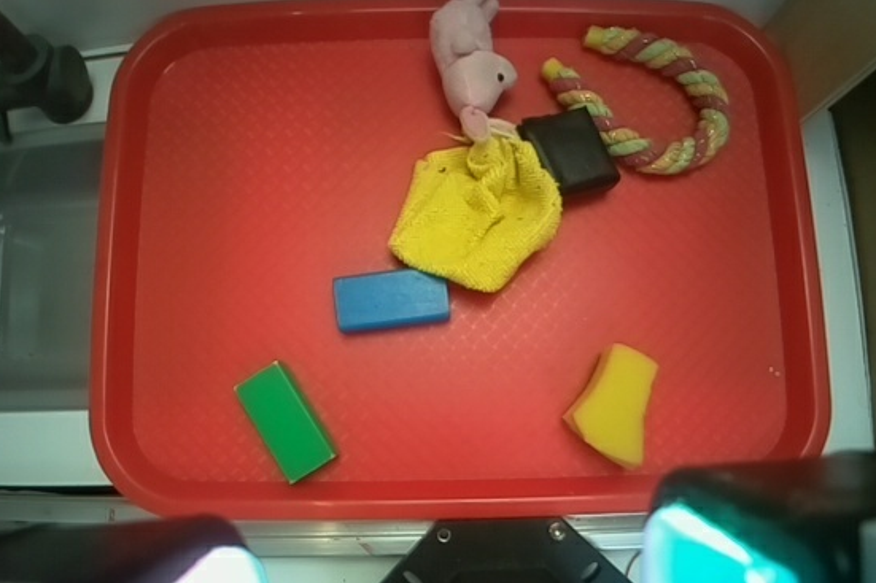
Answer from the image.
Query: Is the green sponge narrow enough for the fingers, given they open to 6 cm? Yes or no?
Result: yes
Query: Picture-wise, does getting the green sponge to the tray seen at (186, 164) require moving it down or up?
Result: up
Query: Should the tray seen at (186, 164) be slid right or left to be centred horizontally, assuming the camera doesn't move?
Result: right
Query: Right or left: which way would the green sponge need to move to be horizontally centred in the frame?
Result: right
